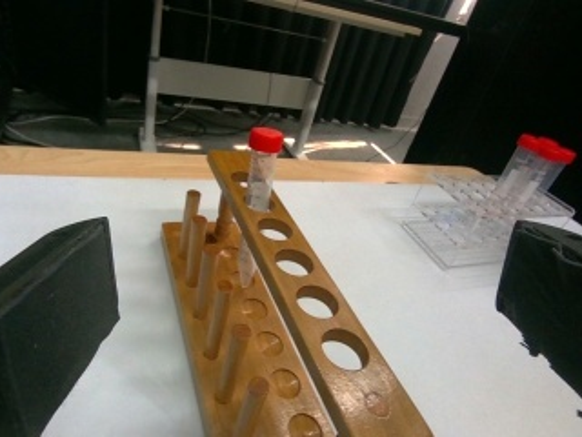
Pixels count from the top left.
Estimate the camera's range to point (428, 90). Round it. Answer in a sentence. That's 112 inches.
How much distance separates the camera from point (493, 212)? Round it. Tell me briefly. Close to 16 inches.
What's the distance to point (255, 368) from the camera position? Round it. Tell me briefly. Approximately 10 inches.
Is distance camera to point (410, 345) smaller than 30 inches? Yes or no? Yes.
